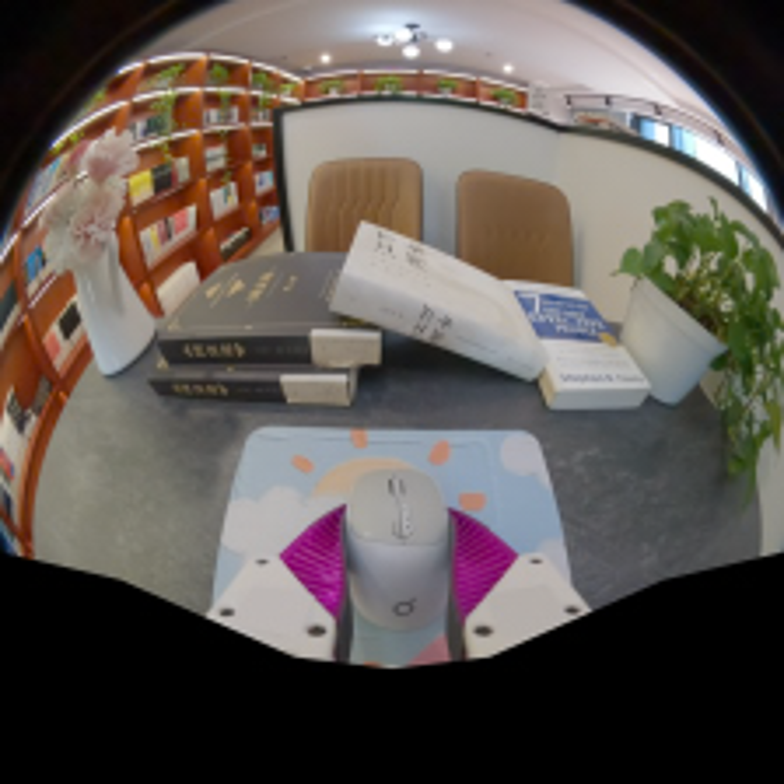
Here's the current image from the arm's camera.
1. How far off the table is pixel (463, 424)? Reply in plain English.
It's 0.000 m up.
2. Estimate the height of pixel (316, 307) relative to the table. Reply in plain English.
Its height is 0.064 m.
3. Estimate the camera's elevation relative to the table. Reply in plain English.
The camera is at 0.212 m.
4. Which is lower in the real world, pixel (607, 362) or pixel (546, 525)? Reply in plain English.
Pixel (546, 525) is lower.
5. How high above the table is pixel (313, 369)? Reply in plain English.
It's 0.030 m up.
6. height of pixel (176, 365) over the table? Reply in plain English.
It's 0.033 m up.
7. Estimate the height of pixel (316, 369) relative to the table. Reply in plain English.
It's 0.030 m up.
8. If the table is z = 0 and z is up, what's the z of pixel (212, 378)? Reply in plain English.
Its height is 0.028 m.
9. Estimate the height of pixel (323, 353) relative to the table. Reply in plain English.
It's 0.042 m up.
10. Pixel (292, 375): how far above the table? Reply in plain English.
It's 0.030 m up.
